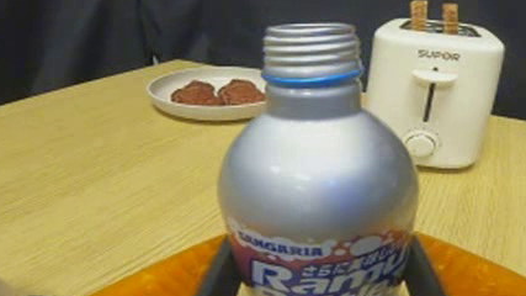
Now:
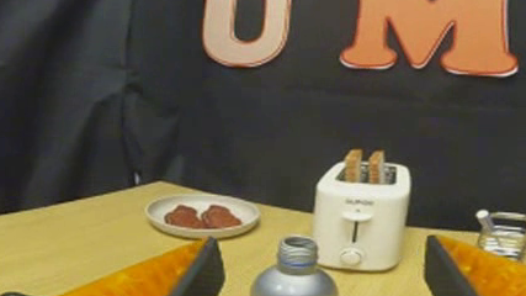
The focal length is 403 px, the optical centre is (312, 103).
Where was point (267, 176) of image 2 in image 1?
hidden
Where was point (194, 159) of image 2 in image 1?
[221, 37]
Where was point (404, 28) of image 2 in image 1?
out of view
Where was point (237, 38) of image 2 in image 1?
out of view
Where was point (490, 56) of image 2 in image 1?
out of view
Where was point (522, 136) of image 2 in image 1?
out of view
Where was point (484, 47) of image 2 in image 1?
out of view
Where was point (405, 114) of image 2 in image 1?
out of view
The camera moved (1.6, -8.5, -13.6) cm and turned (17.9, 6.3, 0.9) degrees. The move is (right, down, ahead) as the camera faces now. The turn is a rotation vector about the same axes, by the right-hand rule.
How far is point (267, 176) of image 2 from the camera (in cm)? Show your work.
Match in image 1: hidden, so can't triangulate
Depth by eye ≈ 97.1 cm
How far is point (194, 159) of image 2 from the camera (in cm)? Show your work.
Match in image 1: (221, 37)
Lens distortion: too large to triangulate
Depth by eye ≈ 108.0 cm
